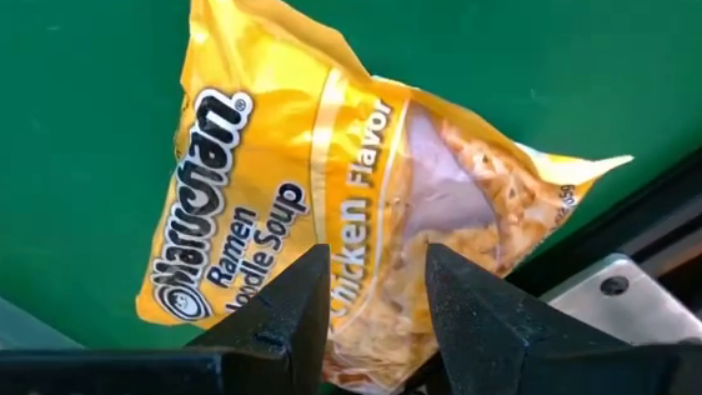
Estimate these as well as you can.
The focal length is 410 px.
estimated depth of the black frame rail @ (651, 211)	0.143 meters
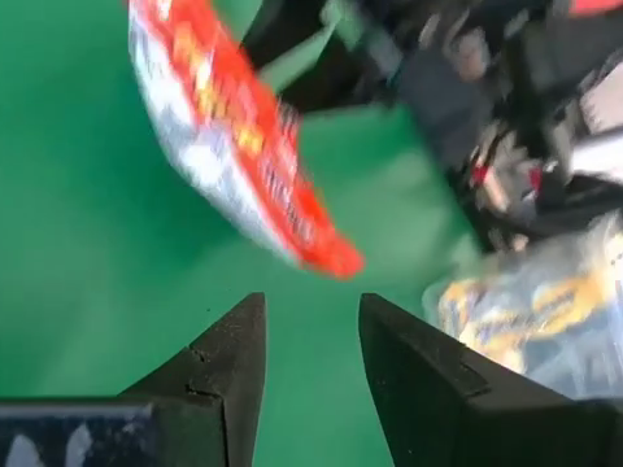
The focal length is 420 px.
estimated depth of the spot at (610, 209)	1.322 meters
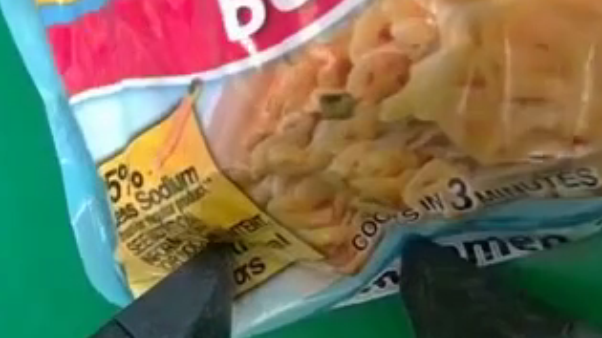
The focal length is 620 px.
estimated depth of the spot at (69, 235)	0.144 meters
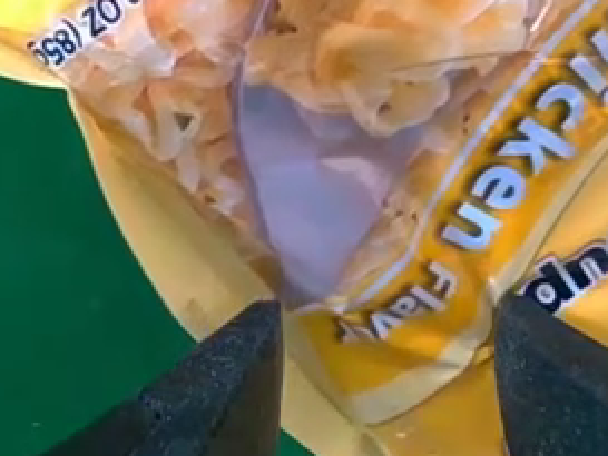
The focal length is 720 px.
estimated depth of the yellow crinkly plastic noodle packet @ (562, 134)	0.097 meters
